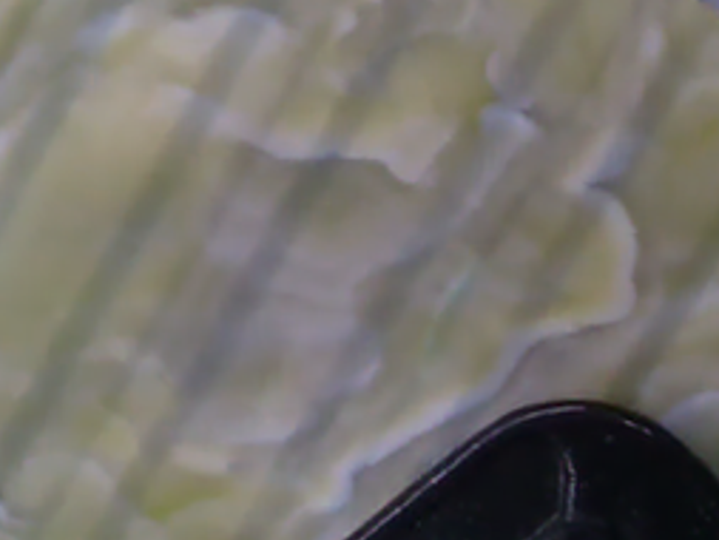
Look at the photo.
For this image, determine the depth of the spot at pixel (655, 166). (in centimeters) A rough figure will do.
38 cm, roughly.
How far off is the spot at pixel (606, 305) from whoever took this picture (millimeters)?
391 mm.
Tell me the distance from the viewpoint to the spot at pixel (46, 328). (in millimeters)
The camera is 420 mm from the spot at pixel (46, 328).
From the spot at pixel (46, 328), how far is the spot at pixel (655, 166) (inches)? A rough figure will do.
The distance is about 8 in.
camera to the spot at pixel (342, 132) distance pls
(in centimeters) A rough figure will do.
I'd estimate 40 cm.
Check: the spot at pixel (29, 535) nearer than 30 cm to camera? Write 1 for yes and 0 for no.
0
